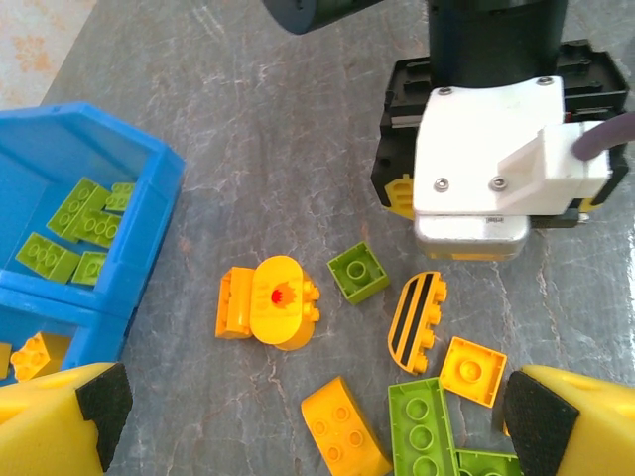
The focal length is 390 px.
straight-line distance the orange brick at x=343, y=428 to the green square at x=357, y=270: 10.3 centimetres
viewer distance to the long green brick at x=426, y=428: 21.2 centimetres
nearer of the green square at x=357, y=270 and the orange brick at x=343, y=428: The orange brick
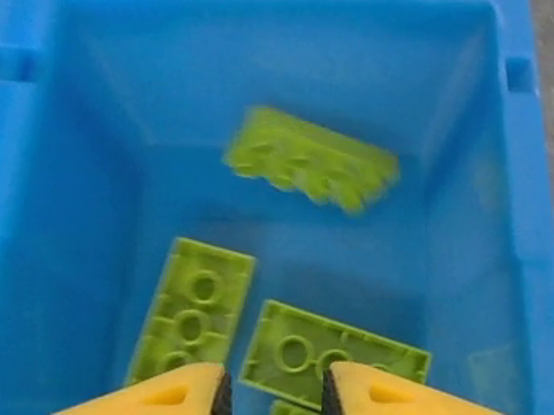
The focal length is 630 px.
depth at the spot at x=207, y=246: 24.8 centimetres
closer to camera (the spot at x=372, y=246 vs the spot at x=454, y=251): The spot at x=454, y=251
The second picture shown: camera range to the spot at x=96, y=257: 23.2 centimetres
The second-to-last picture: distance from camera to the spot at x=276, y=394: 27.8 centimetres
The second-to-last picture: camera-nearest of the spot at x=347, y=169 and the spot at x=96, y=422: The spot at x=96, y=422
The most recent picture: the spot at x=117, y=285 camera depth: 25.5 centimetres
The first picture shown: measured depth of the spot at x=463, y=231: 14.1 centimetres
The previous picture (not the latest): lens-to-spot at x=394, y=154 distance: 20.7 centimetres
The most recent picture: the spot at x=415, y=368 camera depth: 23.6 centimetres
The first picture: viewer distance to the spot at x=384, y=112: 22.1 centimetres
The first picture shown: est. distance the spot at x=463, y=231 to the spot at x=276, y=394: 19.5 centimetres
